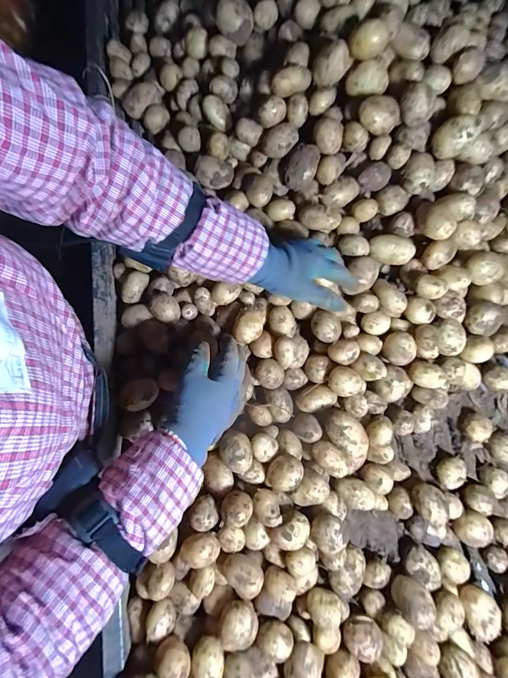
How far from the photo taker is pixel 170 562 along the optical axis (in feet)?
1.455

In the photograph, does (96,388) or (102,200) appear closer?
(102,200)

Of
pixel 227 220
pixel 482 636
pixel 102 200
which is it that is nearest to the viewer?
pixel 102 200

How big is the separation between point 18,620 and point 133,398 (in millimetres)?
255

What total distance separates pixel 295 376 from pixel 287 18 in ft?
2.035

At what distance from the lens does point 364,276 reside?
1.772ft

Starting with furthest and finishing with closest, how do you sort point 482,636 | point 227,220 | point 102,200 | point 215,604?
1. point 482,636
2. point 215,604
3. point 227,220
4. point 102,200

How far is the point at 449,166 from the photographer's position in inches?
21.61

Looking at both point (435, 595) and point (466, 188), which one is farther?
point (466, 188)

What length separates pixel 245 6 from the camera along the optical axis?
59.5 cm

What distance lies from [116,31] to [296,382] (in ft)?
2.949

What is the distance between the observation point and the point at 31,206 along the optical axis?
271 millimetres

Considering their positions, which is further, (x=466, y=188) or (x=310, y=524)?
(x=466, y=188)

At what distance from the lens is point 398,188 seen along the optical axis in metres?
0.560

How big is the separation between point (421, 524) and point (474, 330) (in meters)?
0.301

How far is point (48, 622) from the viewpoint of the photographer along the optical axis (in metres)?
0.243

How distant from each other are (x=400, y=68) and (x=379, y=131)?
0.312ft

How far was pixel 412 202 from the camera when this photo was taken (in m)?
0.561

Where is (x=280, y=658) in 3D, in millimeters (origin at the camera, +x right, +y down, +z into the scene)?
(28, 389, 427)

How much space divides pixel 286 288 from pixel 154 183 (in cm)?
20.8

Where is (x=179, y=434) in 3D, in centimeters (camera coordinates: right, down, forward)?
(-8.0, 9.8, 34.7)

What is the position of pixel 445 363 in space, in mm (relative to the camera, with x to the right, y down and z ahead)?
(285, 36, 554)

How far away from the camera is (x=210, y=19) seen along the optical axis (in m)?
0.679
